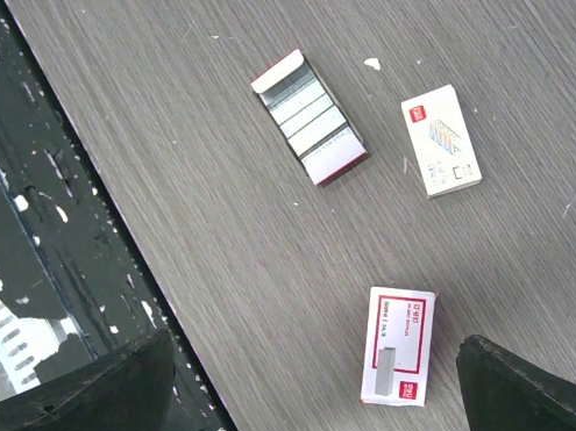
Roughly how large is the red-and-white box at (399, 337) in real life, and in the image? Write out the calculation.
Physical size ≈ 6.6 cm
Endpoints: (392, 404), (404, 290)
Size in pixels = √((404 − 392)² + (404 − 290)²) = 115 px
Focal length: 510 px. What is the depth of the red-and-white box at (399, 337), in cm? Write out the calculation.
Distance = focal length × physical size ÷ size in pixels = 510 × 6.6 ÷ 115 = 29.3 cm
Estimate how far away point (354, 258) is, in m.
0.308
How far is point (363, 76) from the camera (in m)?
0.305
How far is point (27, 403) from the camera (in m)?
0.092
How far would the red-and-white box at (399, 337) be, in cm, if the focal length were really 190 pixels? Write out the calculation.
Distance = focal length × physical size ÷ size in pixels = 190 × 6.6 ÷ 115 = 10.9 cm
